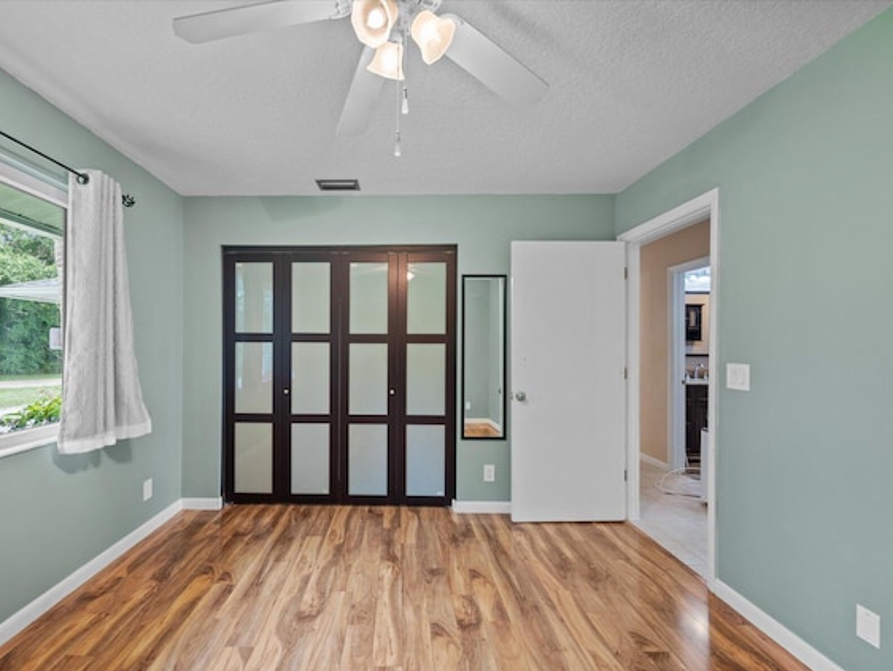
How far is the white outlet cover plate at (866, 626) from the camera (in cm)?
163.5
